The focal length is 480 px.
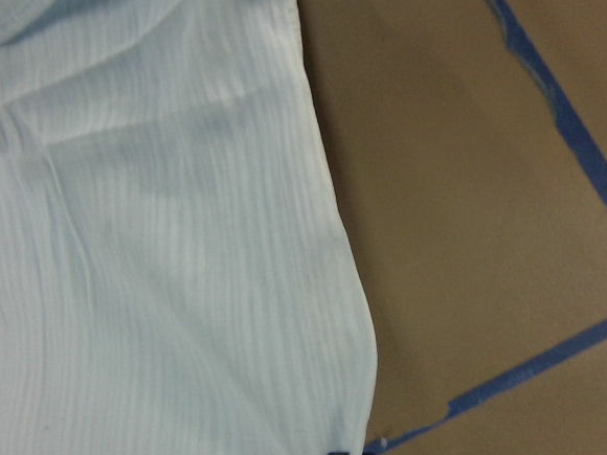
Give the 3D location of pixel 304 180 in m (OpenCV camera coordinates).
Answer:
(0.000, -0.020, 0.209)

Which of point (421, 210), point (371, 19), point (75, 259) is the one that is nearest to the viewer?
point (371, 19)

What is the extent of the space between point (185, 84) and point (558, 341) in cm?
21.8

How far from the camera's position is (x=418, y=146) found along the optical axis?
0.22 m

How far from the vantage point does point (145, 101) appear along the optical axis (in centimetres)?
22.7

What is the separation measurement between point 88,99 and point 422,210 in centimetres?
16.7

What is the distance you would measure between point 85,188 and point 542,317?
0.23 metres

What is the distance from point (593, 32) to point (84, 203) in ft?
0.80

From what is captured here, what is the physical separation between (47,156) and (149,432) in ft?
0.49

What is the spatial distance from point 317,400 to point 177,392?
83 millimetres

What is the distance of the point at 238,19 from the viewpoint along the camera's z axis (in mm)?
209

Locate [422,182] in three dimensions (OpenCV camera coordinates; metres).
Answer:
(0.055, -0.021, 0.223)

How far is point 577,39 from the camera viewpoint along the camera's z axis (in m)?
0.20

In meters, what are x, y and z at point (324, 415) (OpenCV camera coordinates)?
(0.009, 0.076, 0.195)

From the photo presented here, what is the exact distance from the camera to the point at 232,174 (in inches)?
8.72

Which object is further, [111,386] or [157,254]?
[111,386]

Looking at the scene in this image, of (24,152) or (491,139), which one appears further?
(24,152)

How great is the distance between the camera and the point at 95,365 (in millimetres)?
262

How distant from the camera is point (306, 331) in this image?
0.676ft

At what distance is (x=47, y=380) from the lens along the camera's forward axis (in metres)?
0.27

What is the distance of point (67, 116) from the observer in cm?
23.5

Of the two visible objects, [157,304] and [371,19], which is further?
[157,304]

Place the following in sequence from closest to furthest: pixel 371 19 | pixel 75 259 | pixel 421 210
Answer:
1. pixel 371 19
2. pixel 421 210
3. pixel 75 259
